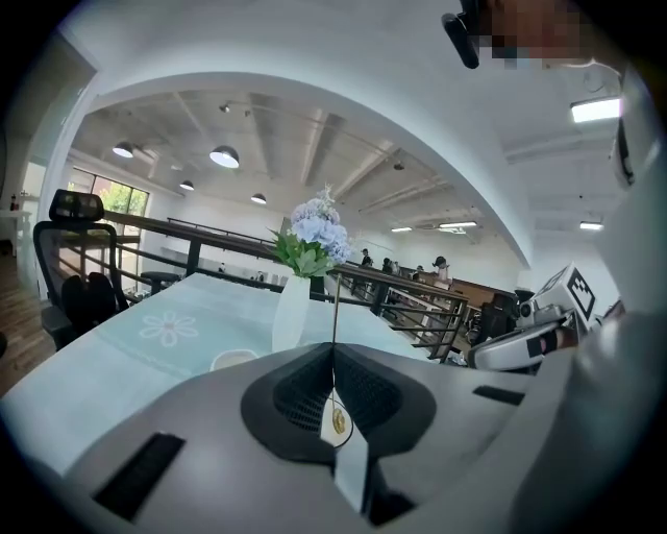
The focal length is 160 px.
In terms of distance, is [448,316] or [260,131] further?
[260,131]

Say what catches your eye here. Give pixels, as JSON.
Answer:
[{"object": "handle", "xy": [335, 313]}]

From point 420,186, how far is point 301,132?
10.412 feet

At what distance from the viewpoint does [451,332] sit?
5.010 feet

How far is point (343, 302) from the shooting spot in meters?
1.063

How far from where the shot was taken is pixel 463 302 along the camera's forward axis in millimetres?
1502

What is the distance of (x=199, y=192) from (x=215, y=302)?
259.89 inches

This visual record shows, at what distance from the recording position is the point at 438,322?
6.093 feet

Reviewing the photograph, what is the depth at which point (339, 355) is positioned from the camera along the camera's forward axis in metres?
0.098

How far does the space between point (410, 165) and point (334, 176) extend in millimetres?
2451

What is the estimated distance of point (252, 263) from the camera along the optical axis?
5.267m

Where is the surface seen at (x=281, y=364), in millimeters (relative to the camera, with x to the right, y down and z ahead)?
(-27, 53, 74)

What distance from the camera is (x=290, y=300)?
34.3cm

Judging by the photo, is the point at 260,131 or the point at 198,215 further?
the point at 198,215

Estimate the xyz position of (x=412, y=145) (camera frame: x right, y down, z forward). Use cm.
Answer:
(69.3, -105.1, 108.7)

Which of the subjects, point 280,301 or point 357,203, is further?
point 357,203

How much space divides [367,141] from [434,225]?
11.409ft

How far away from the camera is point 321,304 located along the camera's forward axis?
2.786 ft
